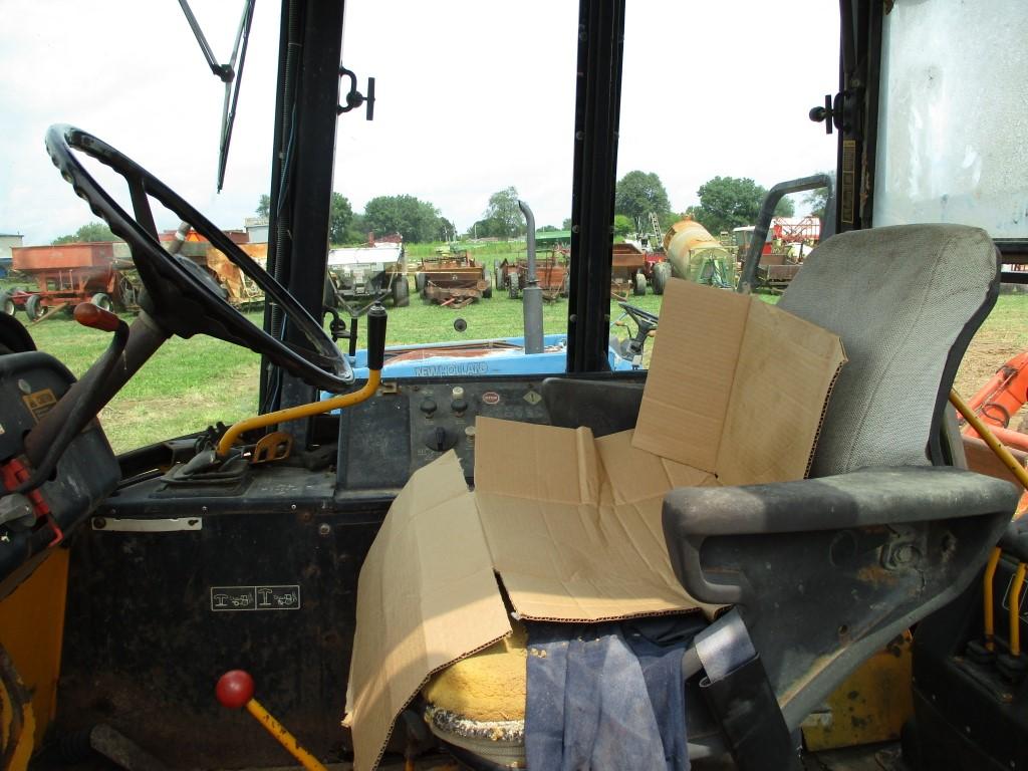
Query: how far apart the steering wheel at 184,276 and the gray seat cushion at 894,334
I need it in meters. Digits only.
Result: 0.741
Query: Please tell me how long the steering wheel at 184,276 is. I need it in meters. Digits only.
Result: 0.418
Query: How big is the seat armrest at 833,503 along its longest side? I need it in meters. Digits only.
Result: 0.315
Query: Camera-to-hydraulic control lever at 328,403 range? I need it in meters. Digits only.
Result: 1.427
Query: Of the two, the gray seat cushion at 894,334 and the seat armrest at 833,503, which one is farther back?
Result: gray seat cushion
